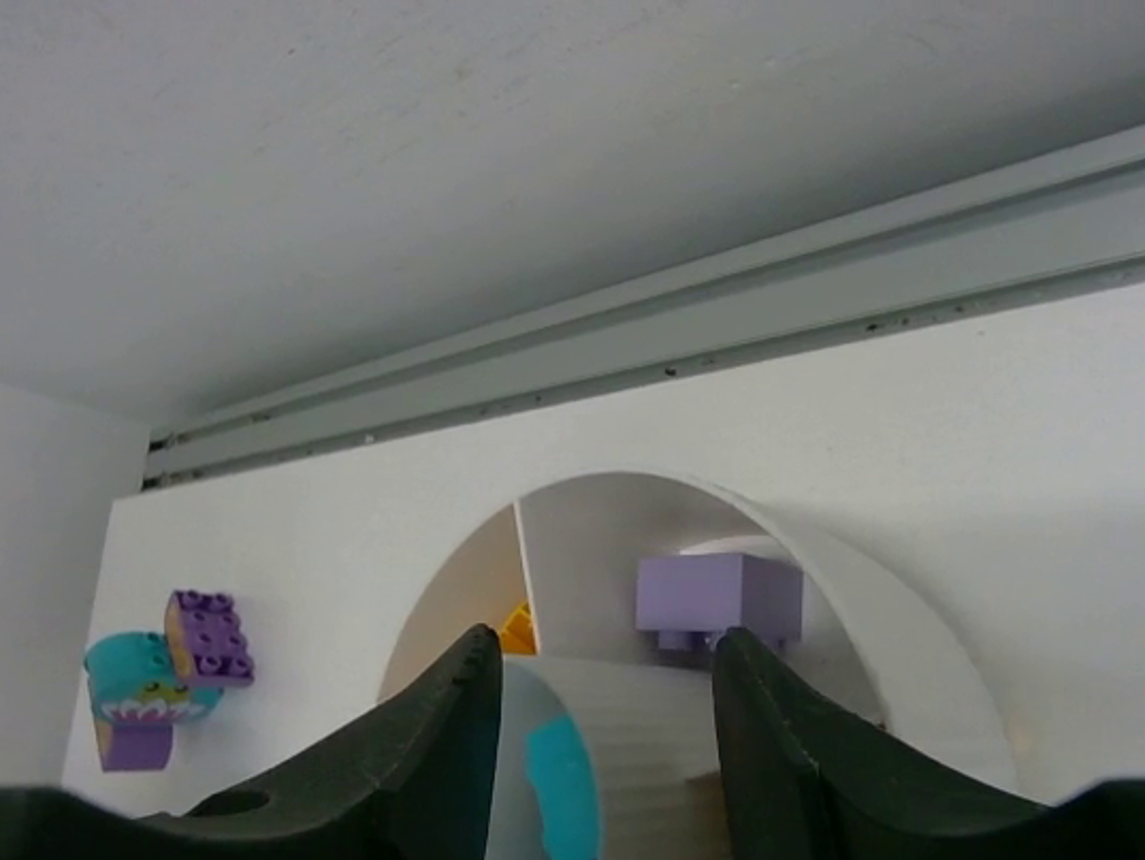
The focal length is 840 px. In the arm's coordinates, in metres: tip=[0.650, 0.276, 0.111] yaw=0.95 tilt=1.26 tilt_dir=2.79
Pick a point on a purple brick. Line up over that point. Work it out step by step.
Purple brick: pixel (689, 596)
Spot straight below the gripper: (871, 701)
Offset right in the image ≈ -0.014 m
Offset up in the image ≈ 0.021 m
Image right, in the arm's axes = (cos(yaw), sin(yaw)) = (cos(0.95), sin(0.95)) = (0.582, 0.813)
Image up, in the arm's axes = (-sin(yaw), cos(yaw)) = (-0.813, 0.582)
Move = offset right · image right + offset up · image up = -0.014 · (0.582, 0.813) + 0.021 · (-0.813, 0.582) = (-0.025, 0.001) m
Target = tip + move = (0.650, 0.276) + (-0.025, 0.001) = (0.625, 0.277) m
Distance to move = √((-0.025)² + 0.001²) = 0.025 m
Lined up before moving (within 0.02 m)? 0.025 ≥ 0.02, so no
